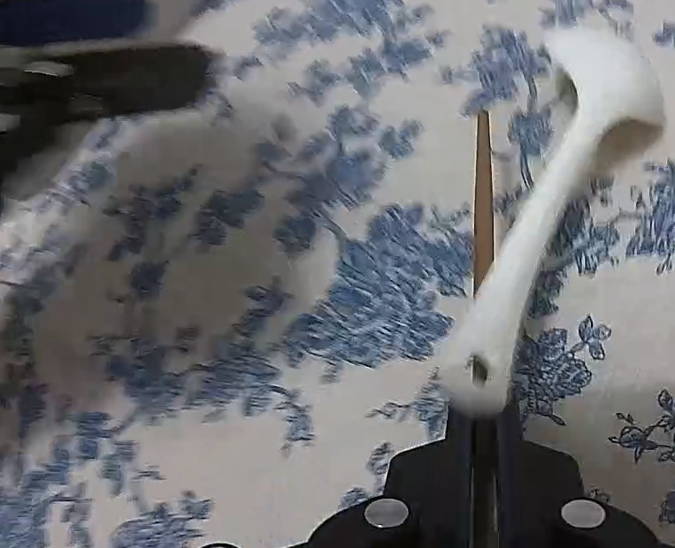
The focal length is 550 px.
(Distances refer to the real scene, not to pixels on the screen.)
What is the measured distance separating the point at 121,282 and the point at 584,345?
0.588ft

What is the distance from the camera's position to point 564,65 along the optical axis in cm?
18.2

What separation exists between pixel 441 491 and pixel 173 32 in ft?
0.996

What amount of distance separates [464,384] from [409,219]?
0.080 meters

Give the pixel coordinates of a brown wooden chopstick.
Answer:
(483, 208)

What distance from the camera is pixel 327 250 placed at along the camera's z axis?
0.633 ft

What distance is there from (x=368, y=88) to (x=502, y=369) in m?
0.149

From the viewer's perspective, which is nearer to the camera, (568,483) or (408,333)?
(568,483)

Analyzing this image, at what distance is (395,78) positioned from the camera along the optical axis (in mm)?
225

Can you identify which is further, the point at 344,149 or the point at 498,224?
the point at 344,149

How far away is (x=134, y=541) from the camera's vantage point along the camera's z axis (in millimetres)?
165

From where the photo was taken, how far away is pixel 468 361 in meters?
0.125

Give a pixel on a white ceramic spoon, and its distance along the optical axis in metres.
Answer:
(546,201), 0.147 metres

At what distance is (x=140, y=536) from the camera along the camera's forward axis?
165 millimetres

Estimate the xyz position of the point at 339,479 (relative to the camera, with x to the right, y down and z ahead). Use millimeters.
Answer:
(-2, 61, 155)

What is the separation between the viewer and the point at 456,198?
18.7 centimetres

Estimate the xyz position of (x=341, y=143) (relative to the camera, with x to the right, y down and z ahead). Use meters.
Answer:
(0.001, -0.052, 0.215)

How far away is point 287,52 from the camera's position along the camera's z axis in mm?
256
